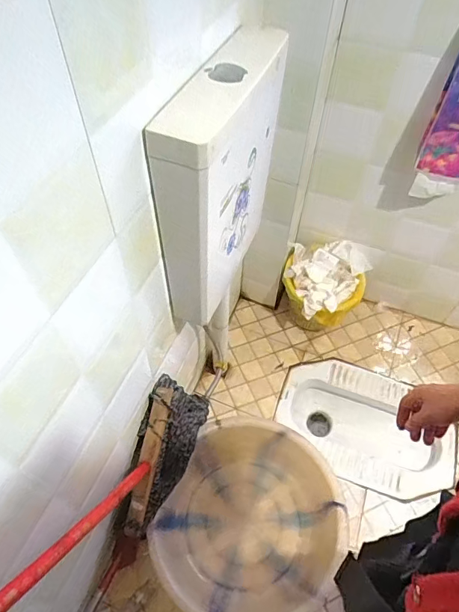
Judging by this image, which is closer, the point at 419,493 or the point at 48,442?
the point at 48,442

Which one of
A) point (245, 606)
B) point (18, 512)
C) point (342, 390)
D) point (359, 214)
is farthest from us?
point (342, 390)

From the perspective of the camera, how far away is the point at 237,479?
120.1cm

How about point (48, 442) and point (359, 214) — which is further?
point (359, 214)

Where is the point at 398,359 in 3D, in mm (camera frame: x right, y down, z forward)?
(591, 187, 1464)

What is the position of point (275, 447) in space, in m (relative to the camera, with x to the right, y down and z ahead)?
(0.131, 0.404, 1.191)

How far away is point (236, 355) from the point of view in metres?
1.441

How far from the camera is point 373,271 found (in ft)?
4.692

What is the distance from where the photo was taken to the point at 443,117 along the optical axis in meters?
0.940

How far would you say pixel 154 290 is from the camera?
849 mm

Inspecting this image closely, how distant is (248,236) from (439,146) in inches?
22.12

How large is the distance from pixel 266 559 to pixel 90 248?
968 mm

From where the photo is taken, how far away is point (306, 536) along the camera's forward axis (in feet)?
3.647

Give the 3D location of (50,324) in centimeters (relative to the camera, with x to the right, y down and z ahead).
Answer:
(-22.0, 2.3, 51.3)

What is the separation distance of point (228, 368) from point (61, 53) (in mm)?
1121

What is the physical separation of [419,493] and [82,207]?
1.197 metres

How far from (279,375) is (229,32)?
3.310ft

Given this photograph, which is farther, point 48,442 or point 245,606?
point 245,606

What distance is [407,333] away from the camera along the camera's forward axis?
1.515m

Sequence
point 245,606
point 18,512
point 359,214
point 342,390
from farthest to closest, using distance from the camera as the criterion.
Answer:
point 342,390 > point 359,214 > point 245,606 > point 18,512

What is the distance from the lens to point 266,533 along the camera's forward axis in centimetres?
113.8

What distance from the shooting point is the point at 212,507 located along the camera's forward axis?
3.787ft

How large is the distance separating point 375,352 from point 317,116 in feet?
2.669
